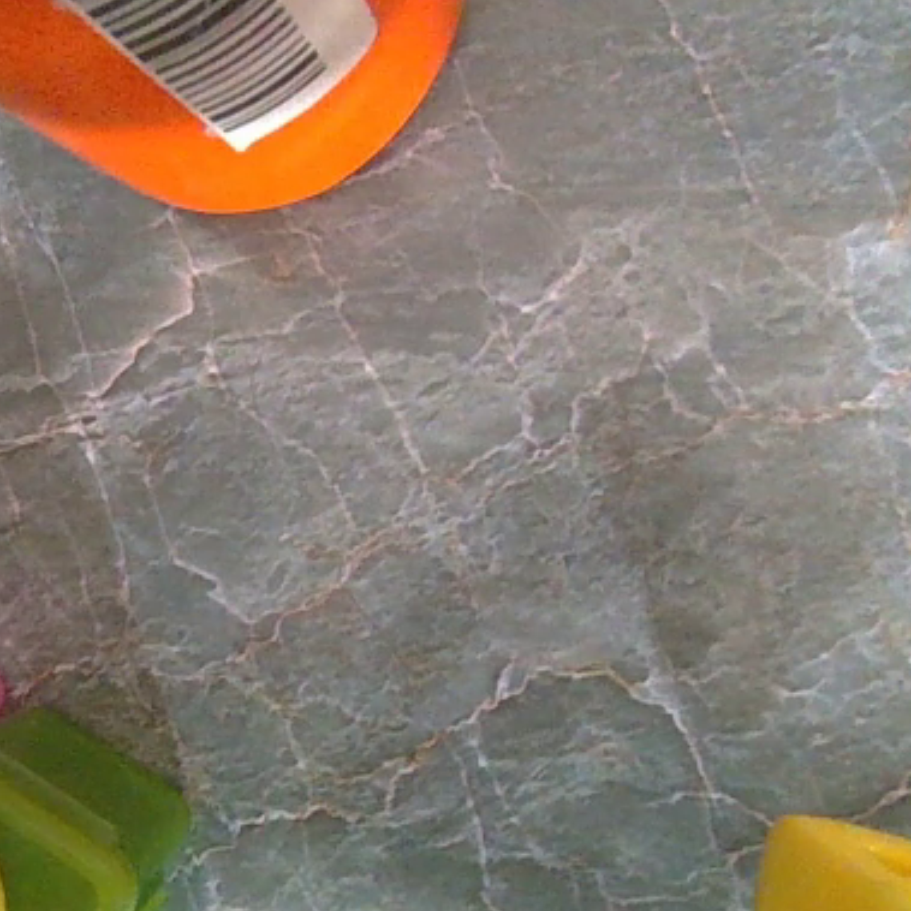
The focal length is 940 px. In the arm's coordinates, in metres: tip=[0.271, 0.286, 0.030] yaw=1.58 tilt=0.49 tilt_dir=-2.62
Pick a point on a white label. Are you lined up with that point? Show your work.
White label: at (246, 25)
Spot straight below the gripper: (406, 811)
Error right in the picture ≈ -0.003 m
Error up in the picture ≈ 0.071 m
Picture right, in the arm's axes = (cos(yaw), sin(yaw)) = (cos(1.58), sin(1.58)) = (-0.009, 1.000)
Picture up, in the arm's axes = (-sin(yaw), cos(yaw)) = (-1.000, -0.009)
Move = error right · picture right + error up · picture up = -0.003 · (-0.009, 1.000) + 0.071 · (-1.000, -0.009) = (-0.071, -0.004) m
Target = tip + move = (0.271, 0.286) + (-0.071, -0.004) = (0.200, 0.282) m
Distance to move = √((-0.071)² + (-0.004)²) = 0.071 m
Lined up (within 0.02 m)? 0.071 ≥ 0.02, so no
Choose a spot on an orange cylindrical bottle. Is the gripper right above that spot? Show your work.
Orange cylindrical bottle: at (229, 73)
Spot straight below the gripper: (406, 811)
Error right in the picture ≈ -0.006 m
Error up in the picture ≈ 0.069 m
Picture right, in the arm's axes = (cos(yaw), sin(yaw)) = (cos(1.58), sin(1.58)) = (-0.009, 1.000)
Picture up, in the arm's axes = (-sin(yaw), cos(yaw)) = (-1.000, -0.009)
Move = error right · picture right + error up · picture up = -0.006 · (-0.009, 1.000) + 0.069 · (-1.000, -0.009) = (-0.069, -0.007) m
Target = tip + move = (0.271, 0.286) + (-0.069, -0.007) = (0.202, 0.279) m
Distance to move = √((-0.069)² + (-0.007)²) = 0.069 m
Lined up (within 0.02 m)? 0.069 ≥ 0.02, so no
